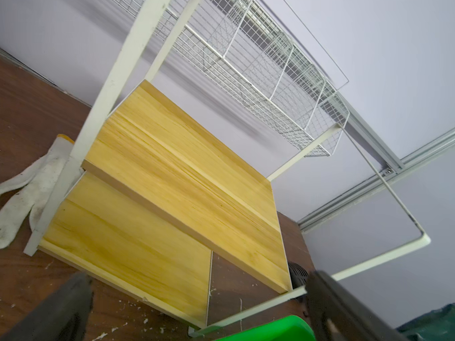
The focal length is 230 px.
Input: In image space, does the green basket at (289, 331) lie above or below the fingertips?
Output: below
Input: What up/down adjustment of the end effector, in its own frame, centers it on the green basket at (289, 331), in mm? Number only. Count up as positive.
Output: -359
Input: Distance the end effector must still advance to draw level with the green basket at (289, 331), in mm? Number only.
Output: 165
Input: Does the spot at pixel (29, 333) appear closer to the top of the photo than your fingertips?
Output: no
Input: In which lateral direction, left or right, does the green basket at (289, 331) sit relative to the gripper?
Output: right
